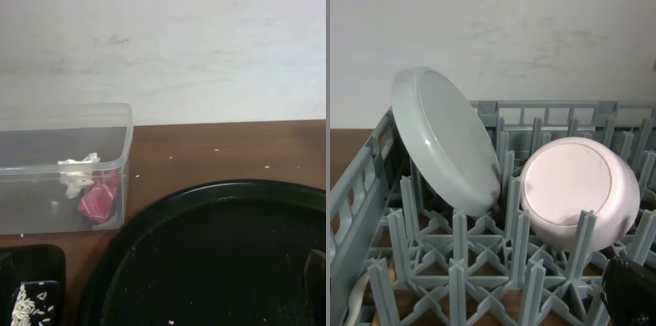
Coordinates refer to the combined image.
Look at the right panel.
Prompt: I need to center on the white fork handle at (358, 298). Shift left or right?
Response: Left.

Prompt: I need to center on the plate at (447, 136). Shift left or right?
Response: Left.

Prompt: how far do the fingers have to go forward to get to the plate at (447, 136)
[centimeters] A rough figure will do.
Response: 20 centimeters.

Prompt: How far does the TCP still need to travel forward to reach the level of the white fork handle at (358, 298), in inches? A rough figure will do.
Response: 4 inches.

